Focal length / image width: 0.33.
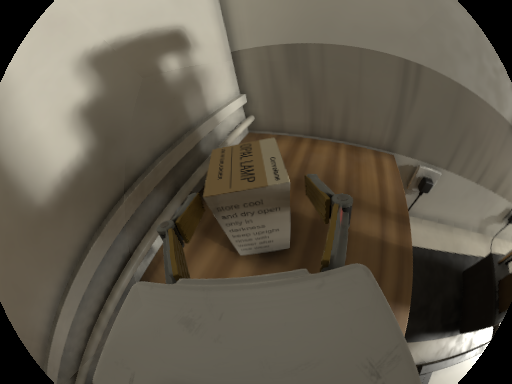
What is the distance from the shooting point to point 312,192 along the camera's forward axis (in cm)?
15.1

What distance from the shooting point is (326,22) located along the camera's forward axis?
17.0cm

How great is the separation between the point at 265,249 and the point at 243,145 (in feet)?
0.430

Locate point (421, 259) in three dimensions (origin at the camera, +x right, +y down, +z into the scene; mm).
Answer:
(404, 165, 241)

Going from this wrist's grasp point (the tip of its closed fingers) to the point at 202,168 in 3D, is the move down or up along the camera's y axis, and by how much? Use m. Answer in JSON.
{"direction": "up", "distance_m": 0.046}

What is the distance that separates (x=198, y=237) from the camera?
0.246 m

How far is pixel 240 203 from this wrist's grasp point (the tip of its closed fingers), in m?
0.038

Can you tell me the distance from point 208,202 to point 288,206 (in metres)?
0.068

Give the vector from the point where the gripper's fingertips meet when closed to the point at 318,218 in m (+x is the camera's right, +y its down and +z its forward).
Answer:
(0.097, 0.034, 0.063)

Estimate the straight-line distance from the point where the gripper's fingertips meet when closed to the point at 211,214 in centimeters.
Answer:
12.8

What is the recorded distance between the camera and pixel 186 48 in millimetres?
188

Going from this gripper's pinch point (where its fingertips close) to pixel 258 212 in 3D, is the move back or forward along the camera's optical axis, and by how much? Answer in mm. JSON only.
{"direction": "back", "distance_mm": 26}

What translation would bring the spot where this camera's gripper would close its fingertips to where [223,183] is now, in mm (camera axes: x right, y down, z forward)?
(-22, -12, -40)

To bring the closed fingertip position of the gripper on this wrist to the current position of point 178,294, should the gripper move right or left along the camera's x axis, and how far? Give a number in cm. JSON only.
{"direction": "left", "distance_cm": 2.3}

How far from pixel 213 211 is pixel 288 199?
2.53 inches

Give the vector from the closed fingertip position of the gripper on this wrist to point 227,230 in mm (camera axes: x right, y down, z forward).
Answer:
(-25, 33, -7)

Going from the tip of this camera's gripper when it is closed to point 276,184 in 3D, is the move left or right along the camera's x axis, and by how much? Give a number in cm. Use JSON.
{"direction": "right", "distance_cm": 1.9}

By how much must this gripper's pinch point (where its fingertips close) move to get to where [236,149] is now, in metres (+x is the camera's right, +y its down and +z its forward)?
(-0.016, -0.048, -0.009)

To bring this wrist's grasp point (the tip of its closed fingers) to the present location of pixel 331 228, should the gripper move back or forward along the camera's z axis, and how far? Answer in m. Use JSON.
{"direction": "back", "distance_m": 0.082}

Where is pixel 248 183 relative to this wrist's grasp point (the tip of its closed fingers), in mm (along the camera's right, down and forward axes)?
(-2, -12, -45)
